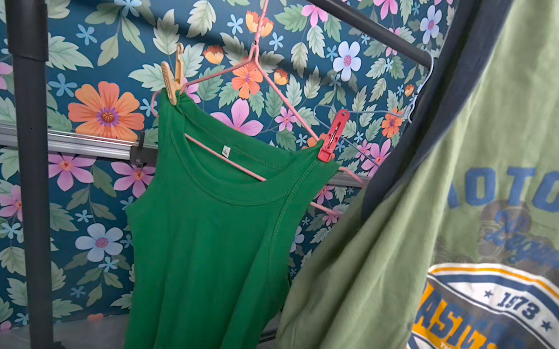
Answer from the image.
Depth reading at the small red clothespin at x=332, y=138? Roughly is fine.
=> 13 inches
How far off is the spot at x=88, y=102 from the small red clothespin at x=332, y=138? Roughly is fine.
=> 19 inches
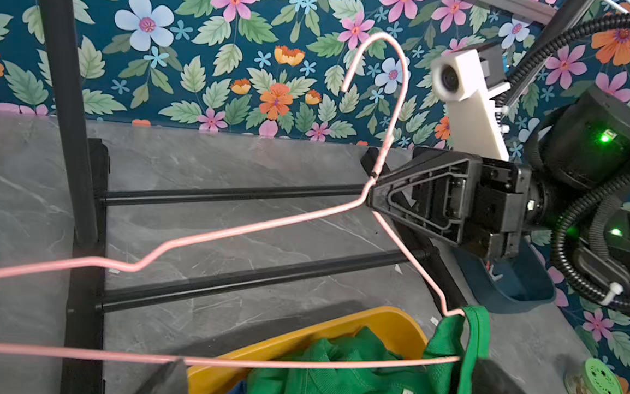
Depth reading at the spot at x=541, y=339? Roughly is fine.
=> 27 inches
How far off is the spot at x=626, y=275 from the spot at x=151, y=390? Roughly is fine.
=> 13 inches
